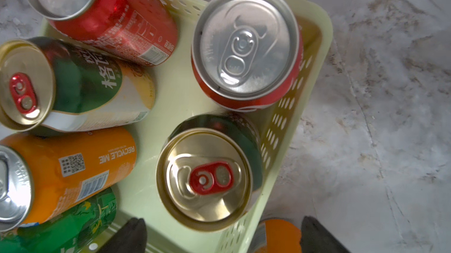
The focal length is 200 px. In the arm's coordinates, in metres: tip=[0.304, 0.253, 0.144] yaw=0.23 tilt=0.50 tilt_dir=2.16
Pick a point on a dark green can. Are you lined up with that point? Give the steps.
Dark green can: at (207, 177)
Going straight down, the gripper lands at: (229, 213)
Error right in the image ≈ -0.011 m
Error up in the image ≈ 0.019 m
Image right, in the arm's axes = (cos(yaw), sin(yaw)) = (cos(0.23), sin(0.23)) = (0.974, 0.228)
Image up, in the arm's axes = (-sin(yaw), cos(yaw)) = (-0.228, 0.974)
Move = error right × image right + error up × image up = -0.011 × (0.974, 0.228) + 0.019 × (-0.228, 0.974) = (-0.015, 0.016) m
Target = tip + move = (0.304, 0.253) + (-0.015, 0.016) = (0.289, 0.269) m
Distance to move = √((-0.015)² + 0.016²) = 0.022 m
Lined up (within 0.02 m)? 0.022 ≥ 0.02, so no
